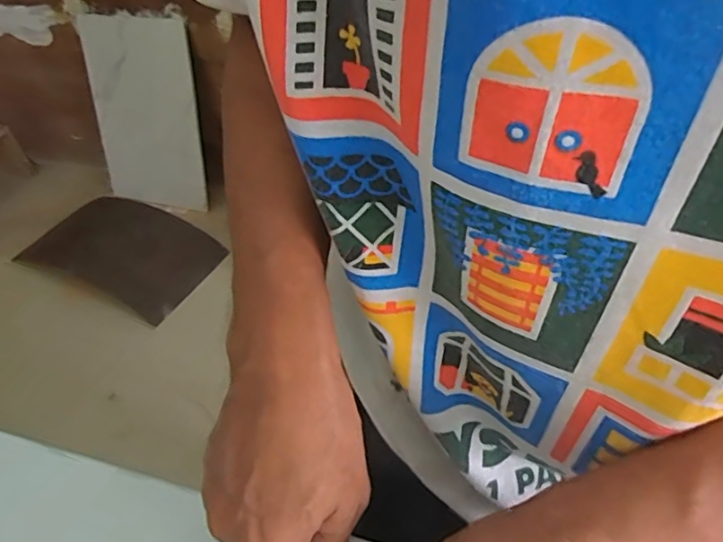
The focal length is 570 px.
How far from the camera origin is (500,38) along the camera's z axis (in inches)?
6.66

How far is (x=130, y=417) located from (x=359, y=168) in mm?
1386

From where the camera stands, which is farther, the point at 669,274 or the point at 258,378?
the point at 258,378

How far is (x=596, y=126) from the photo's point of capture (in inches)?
7.04

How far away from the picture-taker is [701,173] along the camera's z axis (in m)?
0.179

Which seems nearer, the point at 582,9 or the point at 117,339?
the point at 582,9

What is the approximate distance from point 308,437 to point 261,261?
89 mm

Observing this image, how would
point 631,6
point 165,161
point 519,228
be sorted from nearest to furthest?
point 631,6
point 519,228
point 165,161

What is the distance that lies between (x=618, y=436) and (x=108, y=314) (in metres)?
1.595

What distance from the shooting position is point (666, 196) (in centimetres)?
18.8

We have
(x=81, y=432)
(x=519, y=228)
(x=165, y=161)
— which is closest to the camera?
(x=519, y=228)

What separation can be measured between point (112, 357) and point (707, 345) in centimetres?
156.3

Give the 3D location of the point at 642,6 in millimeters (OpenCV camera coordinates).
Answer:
(75, -70, 152)

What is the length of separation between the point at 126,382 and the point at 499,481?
135.5 centimetres

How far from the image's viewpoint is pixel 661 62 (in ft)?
0.528

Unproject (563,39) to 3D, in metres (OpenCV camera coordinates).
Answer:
(0.058, -0.066, 0.164)

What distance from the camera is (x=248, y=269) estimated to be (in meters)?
0.293

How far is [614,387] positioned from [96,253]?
175.9 cm

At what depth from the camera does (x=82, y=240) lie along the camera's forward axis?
1.778 metres

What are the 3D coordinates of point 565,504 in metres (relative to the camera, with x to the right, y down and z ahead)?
(0.090, 0.103, 0.257)

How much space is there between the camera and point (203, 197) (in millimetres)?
2073

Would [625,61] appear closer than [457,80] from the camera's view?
Yes

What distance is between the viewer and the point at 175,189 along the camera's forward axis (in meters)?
2.030
